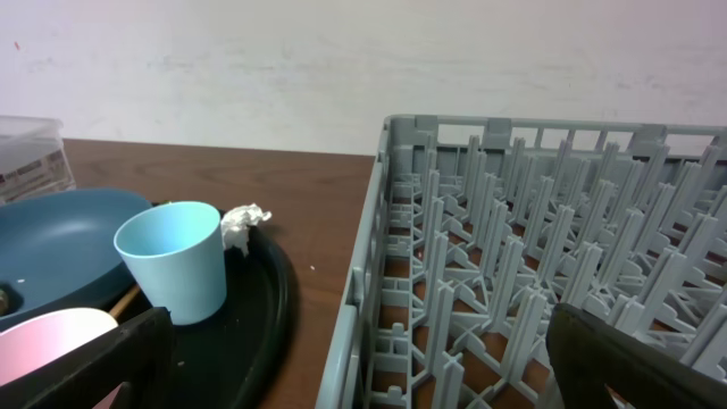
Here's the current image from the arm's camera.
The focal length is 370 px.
Move the jaws to point at the round black tray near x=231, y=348: how far each way in cm?
Correction is 10.3 centimeters left and 15.5 centimeters down.

how far is the large dark blue bowl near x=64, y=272 off the gripper centerline, left or right in cm?
Best guess: 29.7 centimeters left.

How far must the jaws travel forward to reach the level of the round black tray in cm?
About 14.5 centimeters, forward only.

What is the depth gap between the gripper fingertips and the large dark blue bowl, along the approach direction only in cm?
22.8 centimeters forward.

